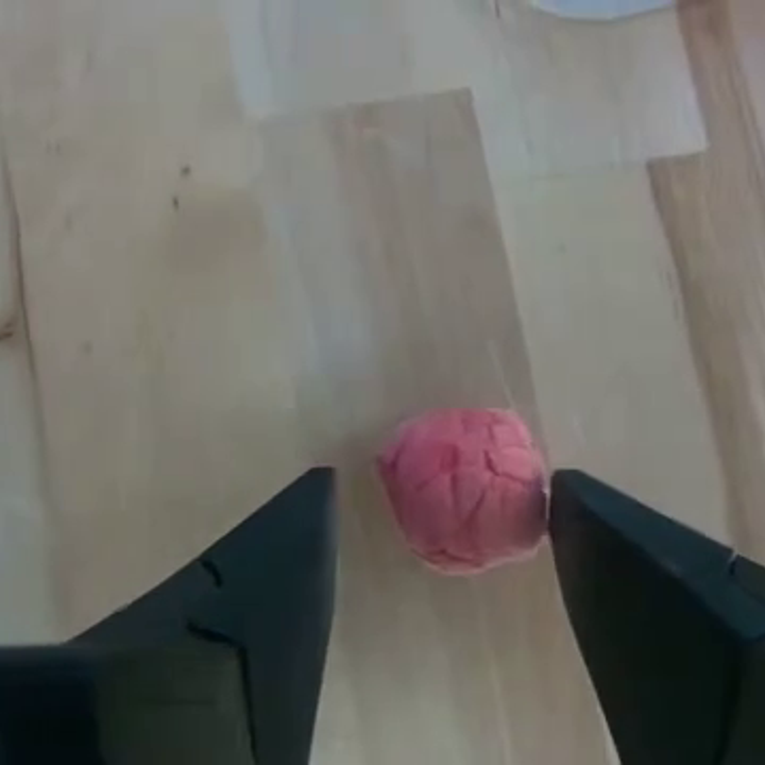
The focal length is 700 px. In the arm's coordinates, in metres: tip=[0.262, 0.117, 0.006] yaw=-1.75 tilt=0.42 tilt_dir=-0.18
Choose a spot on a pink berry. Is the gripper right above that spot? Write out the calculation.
Pink berry: pixel (462, 489)
Going straight down, the gripper lands at: (462, 497)
Error right in the image ≈ 0.001 m
Error up in the image ≈ 0.001 m
Image right, in the arm's axes = (cos(yaw), sin(yaw)) = (cos(-1.75), sin(-1.75)) = (-0.178, -0.984)
Image up, in the arm's axes = (-sin(yaw), cos(yaw)) = (0.984, -0.178)
Move = error right * image right + error up * image up = 0.001 * (-0.178, -0.984) + 0.001 * (0.984, -0.178) = (0.001, -0.001) m
Goal = tip + move = (0.262, 0.117) + (0.001, -0.001) = (0.263, 0.116) m
Distance to move = sqrt(0.001^2 + (-0.001)^2) = 0.001 m
Lined up (within 0.02 m)? 0.001 < 0.02, so yes
